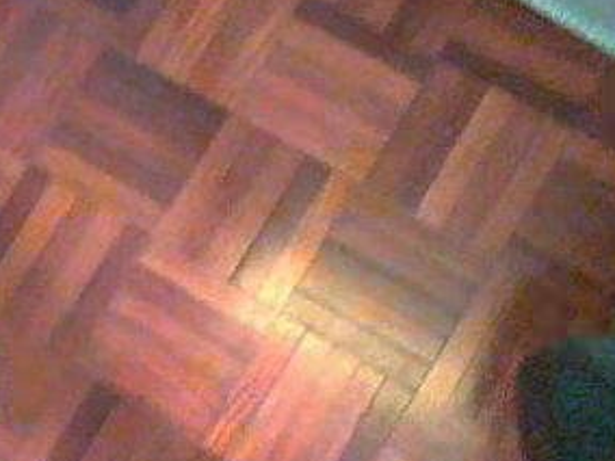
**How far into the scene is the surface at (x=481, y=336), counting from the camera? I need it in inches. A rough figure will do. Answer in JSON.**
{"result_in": 27}

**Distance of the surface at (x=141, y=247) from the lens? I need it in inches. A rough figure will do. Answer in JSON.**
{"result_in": 27}

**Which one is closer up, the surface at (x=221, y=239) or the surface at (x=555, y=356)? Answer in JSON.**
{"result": "surface at (x=555, y=356)"}

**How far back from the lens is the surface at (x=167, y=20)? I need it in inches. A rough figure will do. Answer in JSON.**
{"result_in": 29}

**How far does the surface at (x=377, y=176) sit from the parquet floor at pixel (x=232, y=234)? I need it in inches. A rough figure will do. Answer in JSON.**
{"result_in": 5}

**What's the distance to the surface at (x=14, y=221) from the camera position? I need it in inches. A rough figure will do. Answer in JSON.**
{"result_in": 27}

